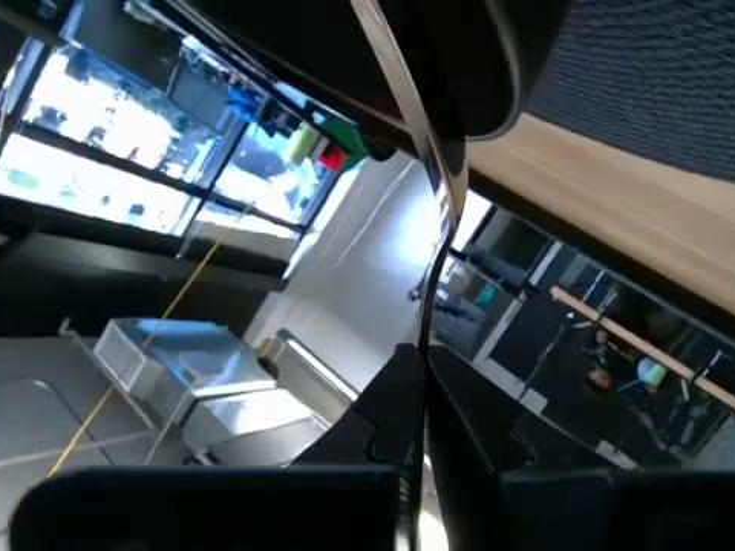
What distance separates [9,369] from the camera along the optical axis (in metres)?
3.325

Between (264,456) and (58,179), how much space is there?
7.539 feet

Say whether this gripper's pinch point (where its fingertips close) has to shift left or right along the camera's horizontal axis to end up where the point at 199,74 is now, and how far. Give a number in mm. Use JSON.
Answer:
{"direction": "left", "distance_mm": 1117}

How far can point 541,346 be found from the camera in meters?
3.247

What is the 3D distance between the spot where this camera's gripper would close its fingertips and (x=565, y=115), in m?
0.183

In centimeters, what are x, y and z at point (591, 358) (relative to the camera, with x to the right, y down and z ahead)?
(143.6, 53.4, 312.0)

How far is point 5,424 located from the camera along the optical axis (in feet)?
9.598

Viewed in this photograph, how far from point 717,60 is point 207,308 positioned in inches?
198.29

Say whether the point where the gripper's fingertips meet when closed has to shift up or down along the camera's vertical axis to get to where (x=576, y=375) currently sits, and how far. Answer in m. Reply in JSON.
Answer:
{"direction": "down", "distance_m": 0.631}

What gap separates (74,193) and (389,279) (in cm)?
253.1

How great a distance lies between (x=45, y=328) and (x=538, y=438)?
4.390 meters

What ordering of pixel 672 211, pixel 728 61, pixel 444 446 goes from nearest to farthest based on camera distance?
1. pixel 444 446
2. pixel 728 61
3. pixel 672 211

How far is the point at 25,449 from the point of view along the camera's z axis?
285.1 centimetres

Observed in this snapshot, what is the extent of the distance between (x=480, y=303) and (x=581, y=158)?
3208 millimetres

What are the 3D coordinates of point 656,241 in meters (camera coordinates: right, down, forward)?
(0.214, -0.026, 0.361)

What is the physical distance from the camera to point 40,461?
2834 mm

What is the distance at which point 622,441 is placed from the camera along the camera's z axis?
10.194 feet

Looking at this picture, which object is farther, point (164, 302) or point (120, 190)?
point (164, 302)

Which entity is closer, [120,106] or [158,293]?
[120,106]

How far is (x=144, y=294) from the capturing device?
13.736ft

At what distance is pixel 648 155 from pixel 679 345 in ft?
10.220

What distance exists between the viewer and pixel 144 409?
3.625 metres

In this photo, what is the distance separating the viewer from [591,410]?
315.6cm

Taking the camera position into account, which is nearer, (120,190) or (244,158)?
(120,190)

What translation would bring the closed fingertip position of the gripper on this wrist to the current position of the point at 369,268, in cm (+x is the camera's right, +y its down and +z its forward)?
(1.2, -8.4, 455.2)

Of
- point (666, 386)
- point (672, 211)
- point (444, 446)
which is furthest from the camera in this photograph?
point (666, 386)

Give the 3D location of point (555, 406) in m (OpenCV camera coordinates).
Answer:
(1.250, 0.872, 3.254)
